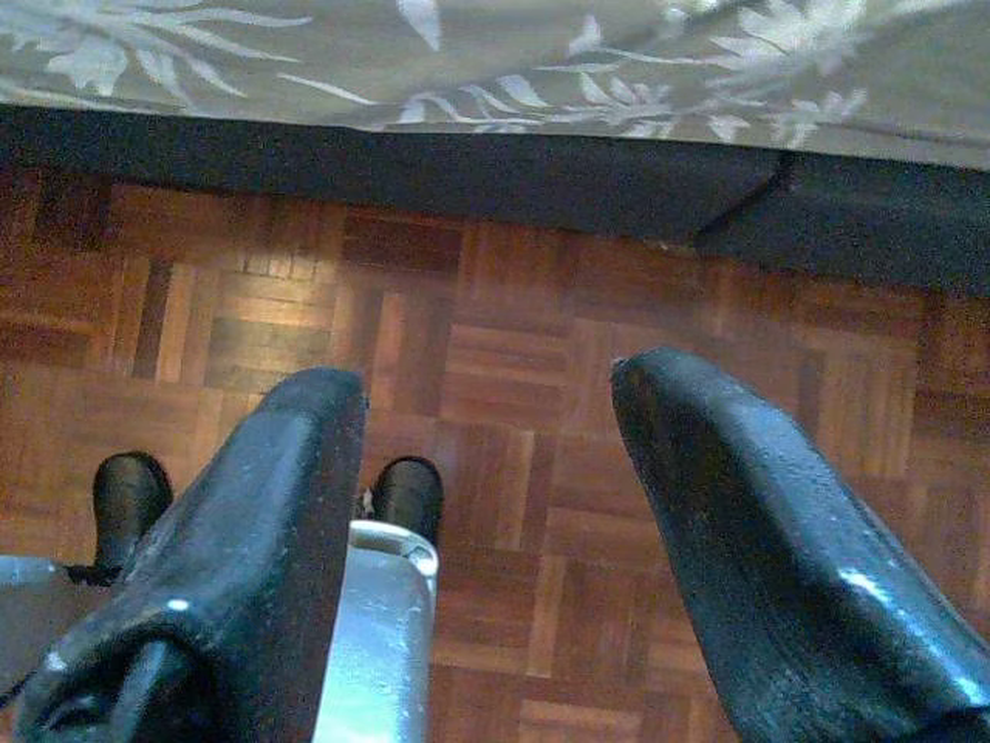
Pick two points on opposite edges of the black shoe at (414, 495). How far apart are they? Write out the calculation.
Real size ≈ 7.3 cm
Edges: (378, 479), (442, 507)
Size in pixels = √((442 − 378)² + (507 − 479)²) = 70 px
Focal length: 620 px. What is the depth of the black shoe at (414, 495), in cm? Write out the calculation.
Distance = focal length × real size ÷ size in pixels = 620 × 7.3 ÷ 70 = 64.7 cm
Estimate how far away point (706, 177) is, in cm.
43.2
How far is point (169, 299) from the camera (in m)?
0.658
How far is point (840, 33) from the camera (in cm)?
28.6
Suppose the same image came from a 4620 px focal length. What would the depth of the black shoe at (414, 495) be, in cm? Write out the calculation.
Distance = focal length × real size ÷ size in pixels = 4620 × 7.3 ÷ 70 = 481.8 cm
